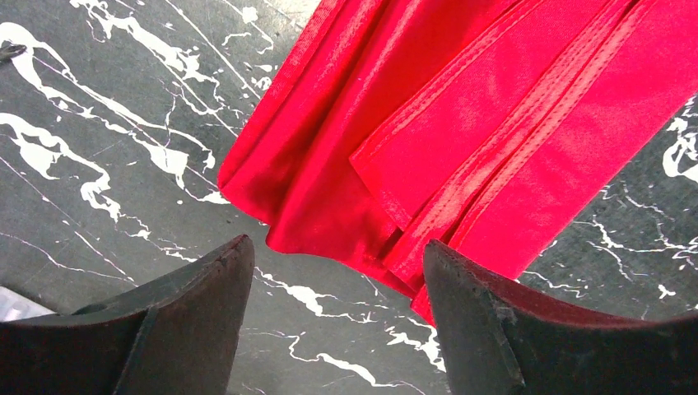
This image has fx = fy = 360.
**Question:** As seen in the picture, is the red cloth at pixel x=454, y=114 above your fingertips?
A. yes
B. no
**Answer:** A. yes

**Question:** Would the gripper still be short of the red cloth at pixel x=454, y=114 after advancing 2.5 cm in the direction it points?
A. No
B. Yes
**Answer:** B. Yes

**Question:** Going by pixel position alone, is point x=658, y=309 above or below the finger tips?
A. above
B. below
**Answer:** B. below

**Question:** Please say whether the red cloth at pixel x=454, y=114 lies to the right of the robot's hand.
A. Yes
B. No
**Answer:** A. Yes

